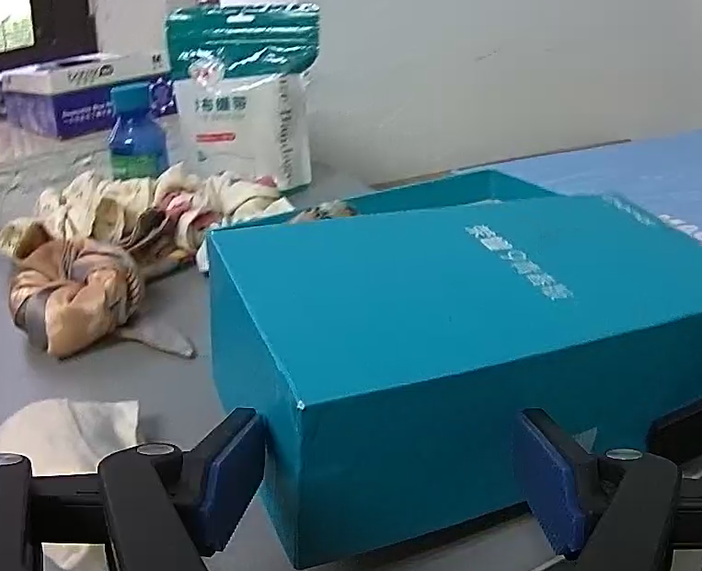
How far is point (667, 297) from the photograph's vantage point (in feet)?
0.569

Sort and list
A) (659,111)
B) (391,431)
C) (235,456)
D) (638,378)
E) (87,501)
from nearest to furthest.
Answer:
(87,501), (235,456), (391,431), (638,378), (659,111)

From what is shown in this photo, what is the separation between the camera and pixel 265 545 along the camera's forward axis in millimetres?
199

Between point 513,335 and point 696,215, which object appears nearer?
point 513,335

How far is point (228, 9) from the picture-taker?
47.5 centimetres

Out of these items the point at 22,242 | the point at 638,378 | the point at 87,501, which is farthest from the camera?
the point at 22,242

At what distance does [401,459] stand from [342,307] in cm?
3.8

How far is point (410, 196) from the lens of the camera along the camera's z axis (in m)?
0.339

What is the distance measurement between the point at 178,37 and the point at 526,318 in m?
0.409

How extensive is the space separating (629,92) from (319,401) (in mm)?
750

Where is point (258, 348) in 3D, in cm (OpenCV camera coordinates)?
(-2.1, 1.4, 15.3)

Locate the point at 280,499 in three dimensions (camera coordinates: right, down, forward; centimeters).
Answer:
(-1.7, 5.0, 15.5)

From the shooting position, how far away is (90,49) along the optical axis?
1273 millimetres

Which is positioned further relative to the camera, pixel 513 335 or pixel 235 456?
pixel 513 335

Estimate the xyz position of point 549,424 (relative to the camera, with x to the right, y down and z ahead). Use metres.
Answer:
(0.040, 0.029, 0.135)

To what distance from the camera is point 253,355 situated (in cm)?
15.9

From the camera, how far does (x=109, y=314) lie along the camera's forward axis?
312 millimetres

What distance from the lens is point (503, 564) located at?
18.4 centimetres

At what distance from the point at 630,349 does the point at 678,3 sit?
75.9 centimetres

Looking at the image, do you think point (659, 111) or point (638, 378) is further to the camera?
point (659, 111)

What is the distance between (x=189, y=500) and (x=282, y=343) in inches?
2.16

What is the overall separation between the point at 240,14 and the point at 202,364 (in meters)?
0.291

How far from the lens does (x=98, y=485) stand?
9.3 cm
